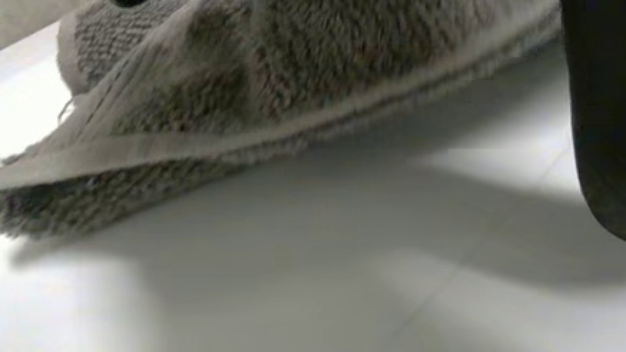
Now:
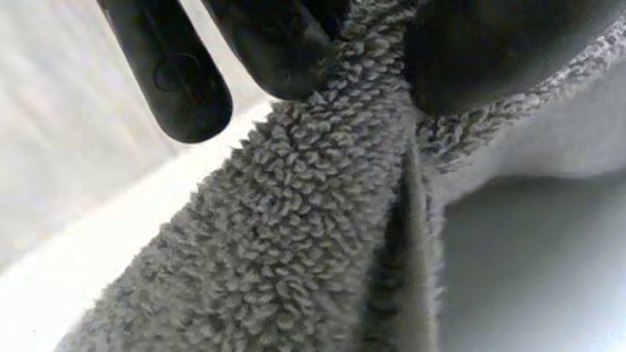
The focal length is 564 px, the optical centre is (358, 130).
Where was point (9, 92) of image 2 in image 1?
out of view
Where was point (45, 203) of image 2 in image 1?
out of view
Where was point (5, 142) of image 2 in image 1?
out of view
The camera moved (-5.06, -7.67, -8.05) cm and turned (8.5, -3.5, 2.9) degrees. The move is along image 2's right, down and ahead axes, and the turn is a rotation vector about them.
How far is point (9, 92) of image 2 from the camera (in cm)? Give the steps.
Same point in image 1: out of view, so can't triangulate
Estimated depth ≈ 54.0 cm
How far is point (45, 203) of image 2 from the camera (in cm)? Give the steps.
Same point in image 1: out of view, so can't triangulate
Estimated depth ≈ 56.4 cm
